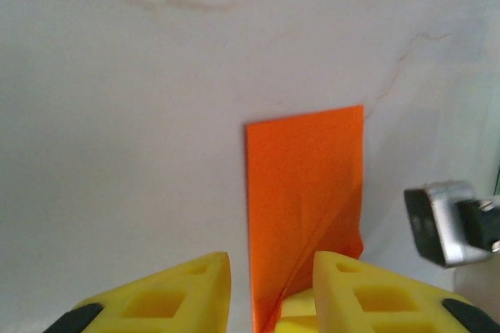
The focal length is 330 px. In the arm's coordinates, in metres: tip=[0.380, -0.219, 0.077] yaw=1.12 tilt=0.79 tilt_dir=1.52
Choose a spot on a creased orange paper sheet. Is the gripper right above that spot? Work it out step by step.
Creased orange paper sheet: at (305, 173)
Going straight down, the gripper lands at: (177, 215)
Offset right in the image ≈ 0.077 m
Offset up in the image ≈ 0.005 m
Image right, in the arm's axes = (cos(yaw), sin(yaw)) = (cos(1.12), sin(1.12)) = (0.436, 0.900)
Image up, in the arm's axes = (-sin(yaw), cos(yaw)) = (-0.900, 0.436)
Move = offset right × image right + offset up × image up = 0.077 × (0.436, 0.900) + 0.005 × (-0.900, 0.436) = (0.029, 0.071) m
Goal = tip + move = (0.380, -0.219) + (0.029, 0.071) = (0.409, -0.148) m
Distance to move = √(0.029² + 0.071²) = 0.077 m
Lined up (within 0.02 m)? 0.077 ≥ 0.02, so no
